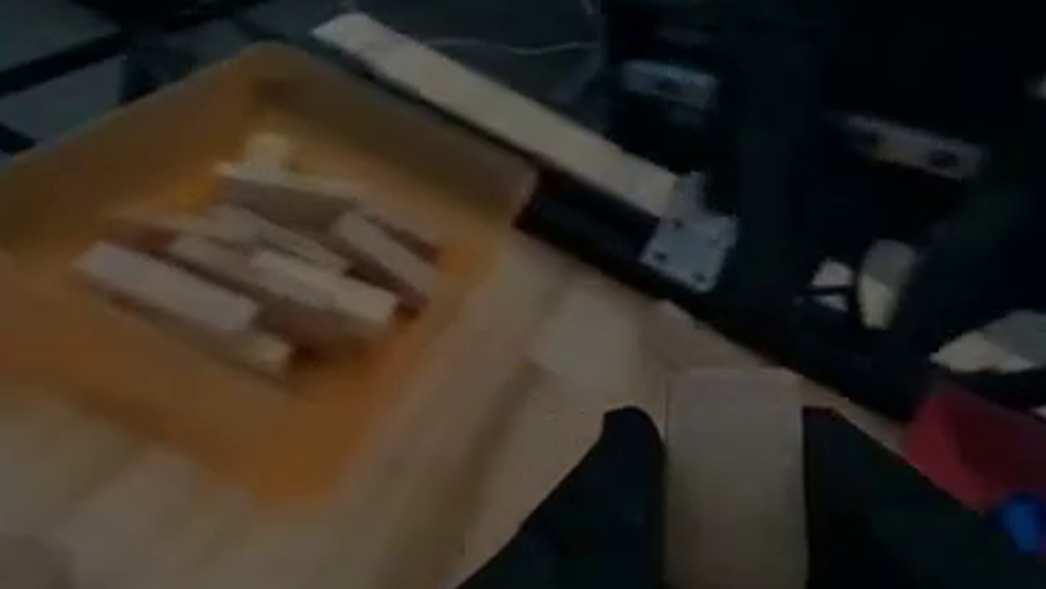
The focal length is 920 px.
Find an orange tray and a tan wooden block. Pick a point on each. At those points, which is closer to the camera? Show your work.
Orange tray: at (272, 432), depth ~ 37.1 cm
Tan wooden block: at (384, 263), depth ~ 49.1 cm
Depths: 37.1 < 49.1
Answer: orange tray
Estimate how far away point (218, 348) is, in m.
0.401
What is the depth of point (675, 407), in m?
0.100
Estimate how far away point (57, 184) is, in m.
0.413
